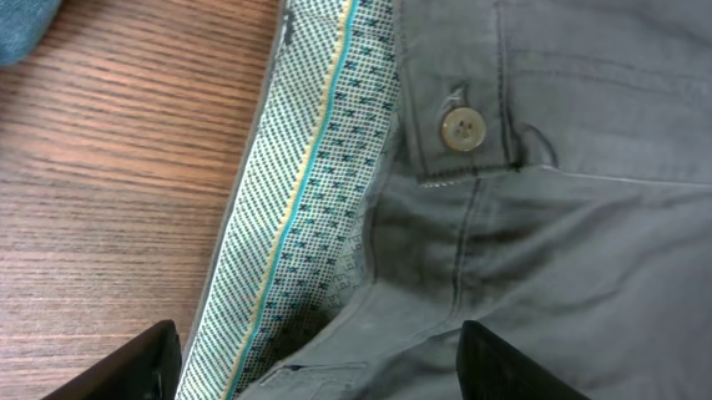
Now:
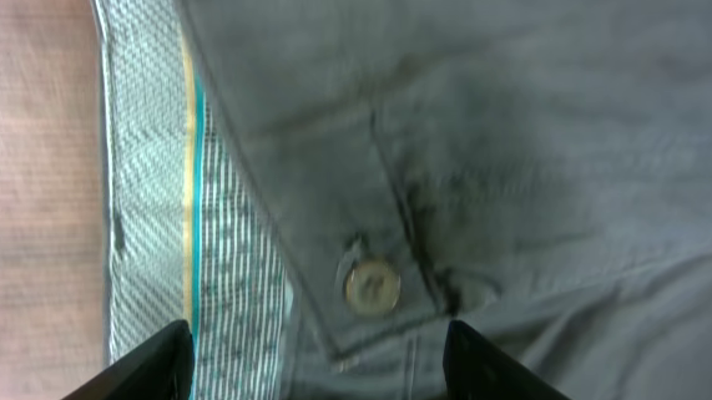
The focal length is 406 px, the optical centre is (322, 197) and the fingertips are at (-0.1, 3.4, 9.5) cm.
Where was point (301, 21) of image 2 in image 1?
out of view
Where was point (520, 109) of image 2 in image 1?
[614, 10]
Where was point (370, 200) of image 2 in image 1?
[480, 54]
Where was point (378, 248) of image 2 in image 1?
[475, 97]
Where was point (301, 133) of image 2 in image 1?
out of view
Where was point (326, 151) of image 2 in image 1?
[459, 1]
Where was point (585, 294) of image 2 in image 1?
[616, 192]
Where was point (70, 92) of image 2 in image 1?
out of view
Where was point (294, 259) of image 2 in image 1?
[412, 88]
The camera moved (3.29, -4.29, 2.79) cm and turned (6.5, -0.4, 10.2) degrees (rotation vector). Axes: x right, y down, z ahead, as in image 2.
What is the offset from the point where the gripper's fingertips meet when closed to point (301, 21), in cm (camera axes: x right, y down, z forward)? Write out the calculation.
Same point in image 1: out of view, so can't triangulate
Estimated depth ≈ 10.5 cm
Right of the camera = (x - centre x) * depth / focal length = (301 - 322) * 10.5 / 406 = -0.5 cm
Down from the camera = (y - centre y) * depth / focal length = (21 - 197) * 10.5 / 406 = -4.6 cm
From the fingertips = (right, down, depth) - fingertips = (-0.5, -4.6, 10.5) - (-0.1, 3.4, 9.5) = (-0.4, -8.0, 1.0) cm
Between the fingers? no
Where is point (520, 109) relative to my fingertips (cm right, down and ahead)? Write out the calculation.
Same point in image 1: (614, 10)
Lens distortion: small
Corrected for the turn = (614, 10) rotated by (-6.5, 0.4, -10.2) degrees = (571, 17)
Disparity in y = 17 - 109 = -92 px
Pixels from centre = 17 - 197 = -180 px
Depth = (focal length * move down - pixels from centre * move ahead) / disparity = (406 * (-4.29) - (-180) * 2.79) / (-92) = (-1741.74 - (-502.2)) / (-92) = -1239.54 / (-92) = 13.5 cm
Right of the camera = (x - centre x) * depth / focal length = (520 - 322) * 13.5 / 406 = 6.6 cm
Down from the camera = (y - centre y) * depth / focal length = (109 - 197) * 13.5 / 406 = -2.9 cm
From the fingertips = (right, down, depth) - fingertips = (6.6, -2.9, 13.5) - (-0.1, 3.4, 9.5) = (6.7, -6.3, 4.0) cm
Between the fingers? no
